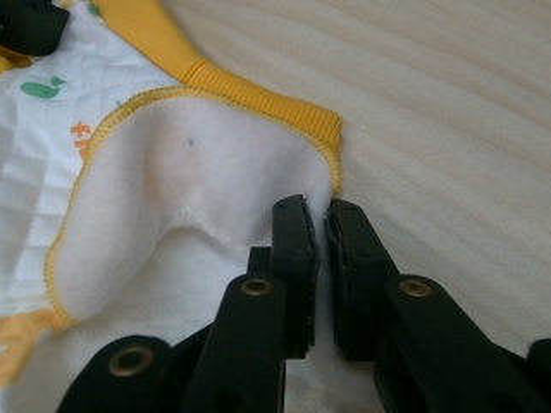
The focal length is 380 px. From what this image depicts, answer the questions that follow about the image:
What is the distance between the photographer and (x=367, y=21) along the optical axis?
13.5 centimetres

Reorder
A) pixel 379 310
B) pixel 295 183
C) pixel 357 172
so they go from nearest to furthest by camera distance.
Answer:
pixel 379 310 → pixel 295 183 → pixel 357 172

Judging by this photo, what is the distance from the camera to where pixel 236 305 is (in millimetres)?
64

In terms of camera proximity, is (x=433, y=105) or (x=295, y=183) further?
(x=433, y=105)

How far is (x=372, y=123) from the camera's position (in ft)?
0.406

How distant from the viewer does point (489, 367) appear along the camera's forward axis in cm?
5.1

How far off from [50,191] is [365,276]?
0.278 feet

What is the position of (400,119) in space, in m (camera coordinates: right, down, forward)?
(0.041, -0.029, 0.122)

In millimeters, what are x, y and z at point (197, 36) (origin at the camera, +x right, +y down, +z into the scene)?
(-31, -67, 147)

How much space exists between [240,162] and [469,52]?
3.58 inches

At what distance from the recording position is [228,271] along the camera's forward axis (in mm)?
97

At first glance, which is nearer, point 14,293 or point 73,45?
point 14,293

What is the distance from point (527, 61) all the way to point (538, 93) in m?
0.012

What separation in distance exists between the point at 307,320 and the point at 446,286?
0.170ft

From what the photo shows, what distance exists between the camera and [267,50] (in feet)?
0.457

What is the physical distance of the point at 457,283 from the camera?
0.106 metres

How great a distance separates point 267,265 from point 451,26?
0.109 metres

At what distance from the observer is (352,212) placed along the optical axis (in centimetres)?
8.9

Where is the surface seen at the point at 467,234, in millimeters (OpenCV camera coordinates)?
(56, 8, 109)

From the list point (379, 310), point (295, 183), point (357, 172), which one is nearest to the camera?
point (379, 310)

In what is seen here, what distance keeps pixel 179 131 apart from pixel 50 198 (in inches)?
1.65

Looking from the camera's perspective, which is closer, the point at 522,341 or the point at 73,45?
the point at 522,341

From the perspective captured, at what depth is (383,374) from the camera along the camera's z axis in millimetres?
70
